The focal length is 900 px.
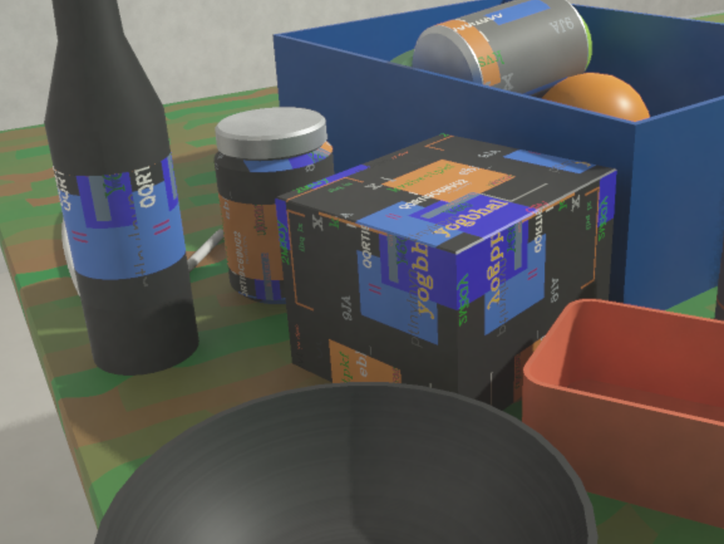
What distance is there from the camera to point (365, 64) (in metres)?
0.647

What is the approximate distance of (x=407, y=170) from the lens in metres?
0.482

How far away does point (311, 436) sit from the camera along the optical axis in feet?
1.246

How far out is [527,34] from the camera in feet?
2.007

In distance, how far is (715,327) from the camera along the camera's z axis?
417mm

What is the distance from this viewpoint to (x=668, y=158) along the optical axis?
484mm

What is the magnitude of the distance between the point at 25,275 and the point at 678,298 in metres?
0.430

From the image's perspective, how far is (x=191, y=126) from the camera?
3.129 feet

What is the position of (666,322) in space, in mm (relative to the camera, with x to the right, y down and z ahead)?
(145, 24, 427)

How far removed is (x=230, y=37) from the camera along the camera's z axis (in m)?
2.857

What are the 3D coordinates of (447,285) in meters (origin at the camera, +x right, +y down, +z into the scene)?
(0.037, 0.006, 0.391)

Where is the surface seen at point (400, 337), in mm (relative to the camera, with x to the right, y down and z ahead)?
(18, 31, 425)

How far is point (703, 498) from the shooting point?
14.17 inches

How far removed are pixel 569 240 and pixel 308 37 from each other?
1.291 ft

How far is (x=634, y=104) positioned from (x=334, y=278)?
0.907 feet

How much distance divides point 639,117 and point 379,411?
0.327 metres
